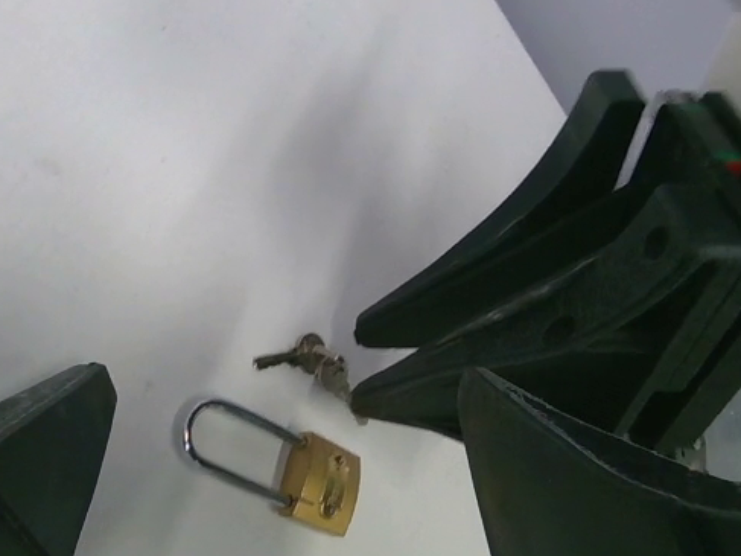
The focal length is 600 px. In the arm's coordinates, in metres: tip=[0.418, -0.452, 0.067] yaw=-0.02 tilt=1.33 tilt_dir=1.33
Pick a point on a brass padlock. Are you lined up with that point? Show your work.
Brass padlock: at (317, 494)
Where the gripper would land if lowered vertically: (180, 403)
Gap right in the picture ≈ 0.050 m
Gap up in the picture ≈ -0.025 m
Picture right, in the arm's axes = (cos(yaw), sin(yaw)) = (cos(-0.02), sin(-0.02)) = (1.000, -0.020)
Picture up, in the arm's axes = (-sin(yaw), cos(yaw)) = (0.020, 1.000)
Move = gap right × picture right + gap up × picture up = 0.050 × (1.000, -0.020) + (-0.025) × (0.020, 1.000) = (0.050, -0.026) m
New position = tip + move = (0.418, -0.452) + (0.050, -0.026) = (0.468, -0.478) m
Distance to move = √(0.050² + (-0.026)²) = 0.056 m
Lined up (within 0.02 m)? 0.056 ≥ 0.02, so no
